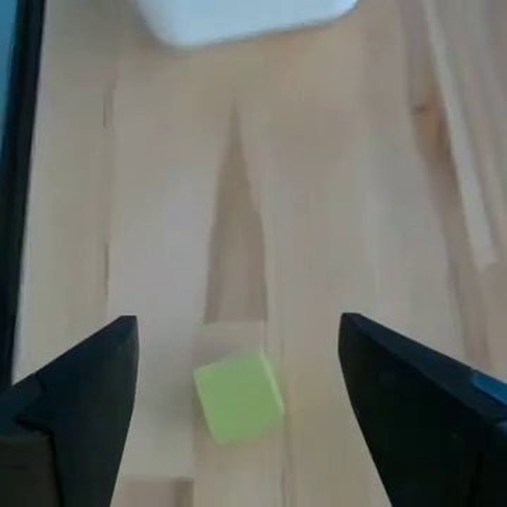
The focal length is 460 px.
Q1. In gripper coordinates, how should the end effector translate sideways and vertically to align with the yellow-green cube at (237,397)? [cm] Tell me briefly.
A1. Go 0.4 centimetres right and 6.1 centimetres down.

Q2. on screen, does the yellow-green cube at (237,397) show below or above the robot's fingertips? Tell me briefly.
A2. In the photo, the yellow-green cube at (237,397) is below the robot's fingertips.

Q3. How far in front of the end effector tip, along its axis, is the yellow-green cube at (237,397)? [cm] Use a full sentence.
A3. For the fingertips to be even with the yellow-green cube at (237,397), the arm must advance 5.5 centimetres.

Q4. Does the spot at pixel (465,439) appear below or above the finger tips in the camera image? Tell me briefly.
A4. The spot at pixel (465,439) appears below the finger tips in the camera image.

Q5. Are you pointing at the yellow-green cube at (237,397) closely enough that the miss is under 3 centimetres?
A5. Nope.

